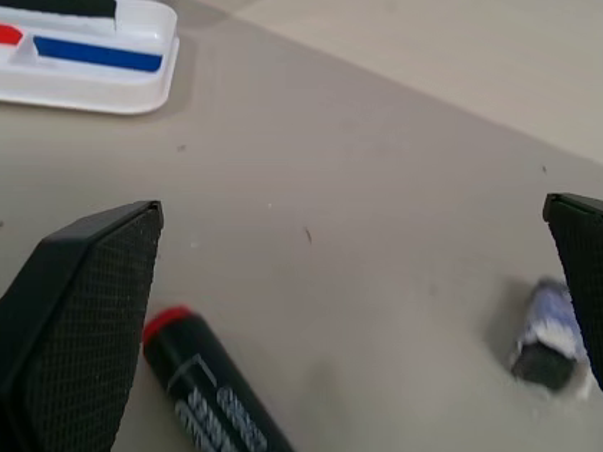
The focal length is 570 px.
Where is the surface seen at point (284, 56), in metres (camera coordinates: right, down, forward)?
(-0.009, -0.094, 0.309)

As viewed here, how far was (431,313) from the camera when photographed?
0.636ft

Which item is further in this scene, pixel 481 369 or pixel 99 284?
pixel 481 369

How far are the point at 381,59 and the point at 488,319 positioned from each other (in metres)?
0.183

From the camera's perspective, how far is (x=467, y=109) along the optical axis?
0.296 metres

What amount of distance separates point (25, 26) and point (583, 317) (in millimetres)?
238

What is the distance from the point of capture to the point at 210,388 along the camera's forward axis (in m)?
0.147

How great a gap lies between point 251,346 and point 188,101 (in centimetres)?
13.3

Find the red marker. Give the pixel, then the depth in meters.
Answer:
(234, 431), 0.142 meters

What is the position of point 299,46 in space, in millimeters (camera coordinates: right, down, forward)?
(-1, -103, 320)

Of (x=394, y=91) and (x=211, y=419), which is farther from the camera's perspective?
(x=394, y=91)

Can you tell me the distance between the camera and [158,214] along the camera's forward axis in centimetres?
10.2

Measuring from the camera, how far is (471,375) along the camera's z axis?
178 mm

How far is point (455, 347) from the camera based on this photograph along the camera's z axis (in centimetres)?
18.5

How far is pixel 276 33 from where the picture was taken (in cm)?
32.5

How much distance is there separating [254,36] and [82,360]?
0.915 ft

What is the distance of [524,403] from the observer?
172 millimetres
